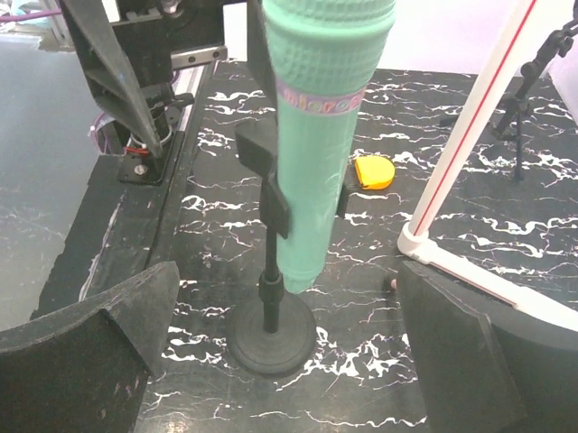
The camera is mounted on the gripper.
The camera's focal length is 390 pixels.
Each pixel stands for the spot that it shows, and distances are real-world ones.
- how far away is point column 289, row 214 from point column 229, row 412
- Going straight from point column 229, row 412 to point column 289, row 214 covers 318 mm.
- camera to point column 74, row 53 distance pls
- From where the picture was taken, point column 74, row 53 is about 810 mm away.
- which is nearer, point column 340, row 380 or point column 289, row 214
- Of point column 340, row 380 and point column 289, row 214, nearest the camera position is point column 289, row 214.
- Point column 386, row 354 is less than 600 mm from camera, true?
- Yep.
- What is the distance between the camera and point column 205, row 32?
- The range from the camera to point column 205, row 32 is 301 mm.
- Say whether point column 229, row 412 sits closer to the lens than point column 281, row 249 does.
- Nope.
